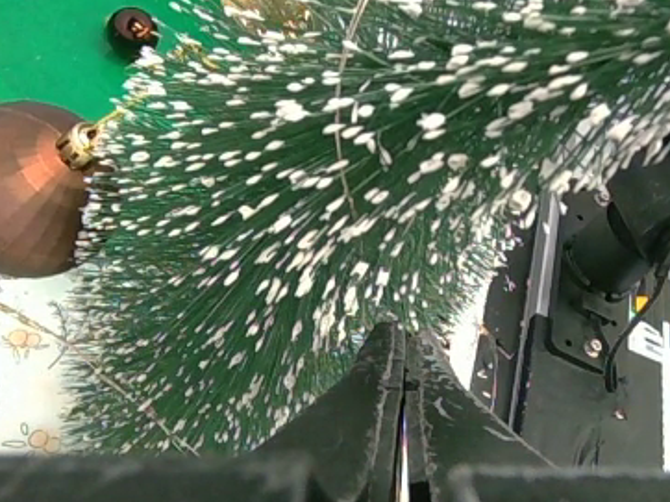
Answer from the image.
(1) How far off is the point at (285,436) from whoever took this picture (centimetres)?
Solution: I'd estimate 9.0 cm.
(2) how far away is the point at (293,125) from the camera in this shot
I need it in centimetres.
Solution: Looks like 13.6 cm.
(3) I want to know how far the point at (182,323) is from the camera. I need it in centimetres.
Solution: Maybe 16.9 cm.
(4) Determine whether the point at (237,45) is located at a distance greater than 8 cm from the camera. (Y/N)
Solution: Y.
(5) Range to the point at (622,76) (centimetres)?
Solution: I'd estimate 10.7 cm.
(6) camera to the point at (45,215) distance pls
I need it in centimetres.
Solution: 19.4 cm, roughly.
